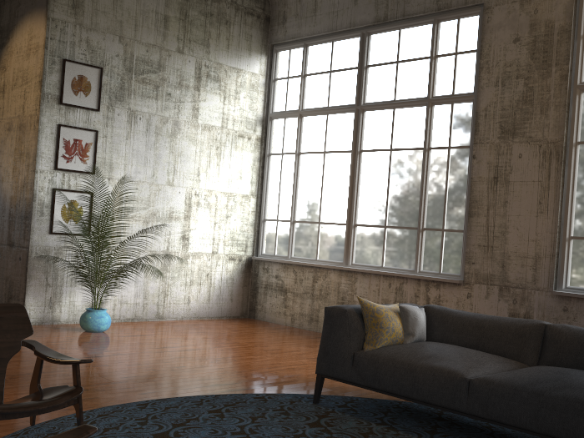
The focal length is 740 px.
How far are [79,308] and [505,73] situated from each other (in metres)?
6.09

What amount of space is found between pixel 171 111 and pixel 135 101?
1.97 ft

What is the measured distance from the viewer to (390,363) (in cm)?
554

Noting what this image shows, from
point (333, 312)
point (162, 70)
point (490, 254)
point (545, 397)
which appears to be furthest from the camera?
point (162, 70)

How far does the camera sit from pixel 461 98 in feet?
30.2

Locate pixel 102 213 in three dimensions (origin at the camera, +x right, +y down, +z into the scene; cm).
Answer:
(-231, -6, 897)

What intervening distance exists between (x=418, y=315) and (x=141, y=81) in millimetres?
5852

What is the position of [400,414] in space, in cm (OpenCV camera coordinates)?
(87, 157, 594)

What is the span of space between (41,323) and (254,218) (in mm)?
3792

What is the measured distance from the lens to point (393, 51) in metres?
10.1

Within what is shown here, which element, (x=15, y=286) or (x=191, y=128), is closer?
(x=15, y=286)

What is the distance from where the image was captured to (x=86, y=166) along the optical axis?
8708 mm

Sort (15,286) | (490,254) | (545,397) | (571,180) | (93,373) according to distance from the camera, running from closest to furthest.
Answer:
1. (545,397)
2. (93,373)
3. (571,180)
4. (490,254)
5. (15,286)

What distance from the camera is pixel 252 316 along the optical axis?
1162 centimetres

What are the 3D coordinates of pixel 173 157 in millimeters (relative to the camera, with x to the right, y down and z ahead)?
(-1693, -884, 10587)

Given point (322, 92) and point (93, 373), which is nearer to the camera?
point (93, 373)

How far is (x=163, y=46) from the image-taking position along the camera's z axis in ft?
34.1

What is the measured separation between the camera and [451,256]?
9.18 m

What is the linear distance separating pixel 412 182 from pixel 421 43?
1.82 m

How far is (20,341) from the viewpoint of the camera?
184 inches

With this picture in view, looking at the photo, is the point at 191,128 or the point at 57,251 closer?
the point at 57,251

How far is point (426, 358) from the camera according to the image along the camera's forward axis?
5457mm

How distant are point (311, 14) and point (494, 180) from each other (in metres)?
4.10
